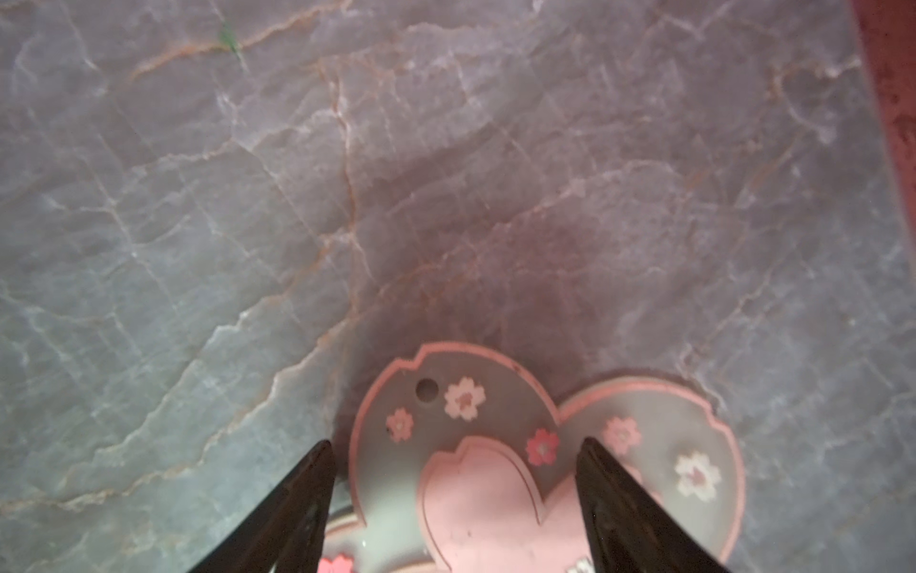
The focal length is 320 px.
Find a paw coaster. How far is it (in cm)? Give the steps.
Position in the image: (465, 444)
Edge pixels: (348, 457), (740, 457)
Span in pixels = 740 - 348 = 392 px
Actual span ~ 12.4 cm
Distance = focal length * actual span / span in pixels = 320 * 12.4 / 392 = 10.1 cm
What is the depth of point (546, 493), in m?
0.10
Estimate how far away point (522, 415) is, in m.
0.10
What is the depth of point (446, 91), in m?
0.10
